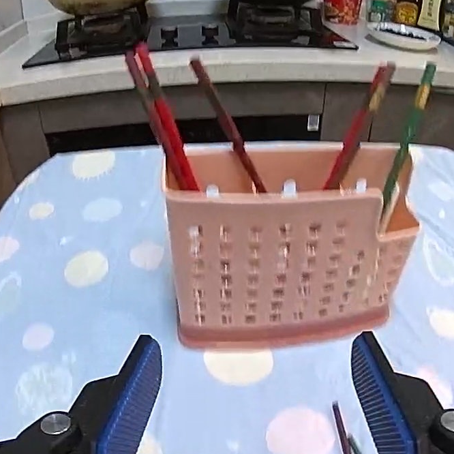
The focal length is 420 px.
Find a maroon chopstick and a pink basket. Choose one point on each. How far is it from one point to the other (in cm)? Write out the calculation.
Maroon chopstick: at (228, 125), depth ≈ 28.4 cm
Pink basket: at (266, 269), depth ≈ 28.5 cm
Gap in the image plane ≈ 10.3 cm
Depth gap = 28.5 − 28.4 = 0.1 cm
Distance = √(gap in the image plane² + depth gap²) = √(10.3² + 0.1²) = 10.3 cm
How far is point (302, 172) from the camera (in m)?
0.315
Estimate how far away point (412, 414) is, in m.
0.081
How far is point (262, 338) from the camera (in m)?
0.333
